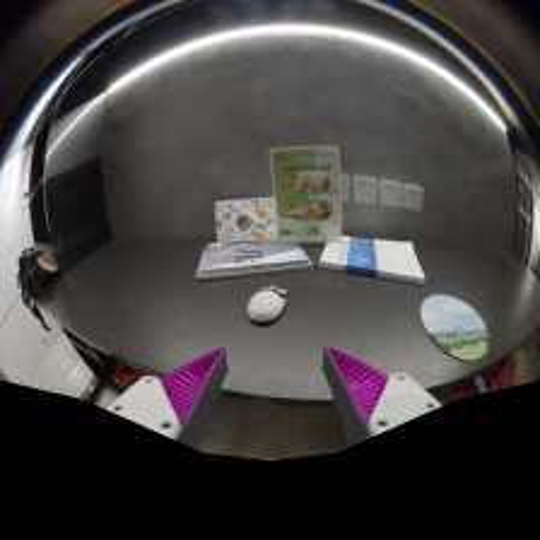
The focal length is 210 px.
Is point (155, 276) at less than 40 centimeters from the camera? (Y/N)

N

Where in the image can you see a green-and-white card?

(304, 179)

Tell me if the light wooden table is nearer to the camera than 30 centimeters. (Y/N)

I don't see the light wooden table anywhere in the frame.

Estimate depth: point (355, 235).

~73.0 centimeters

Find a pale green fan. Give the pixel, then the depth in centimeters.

I don't see any pale green fan in this image.

If you measured straight from the small grey-white mouse at (266, 304) to point (437, 196) with a ruler, what would you get?

~78.7 centimeters

Check whether the camera can see a dark table. (Y/N)

Y

